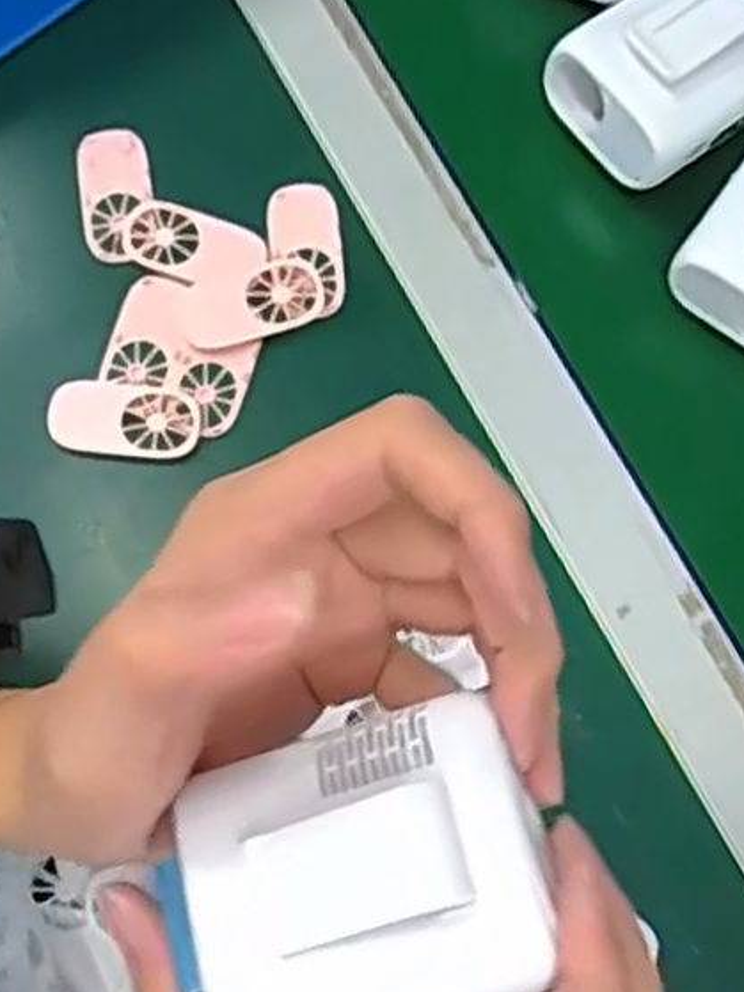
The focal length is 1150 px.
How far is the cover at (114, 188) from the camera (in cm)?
47.1
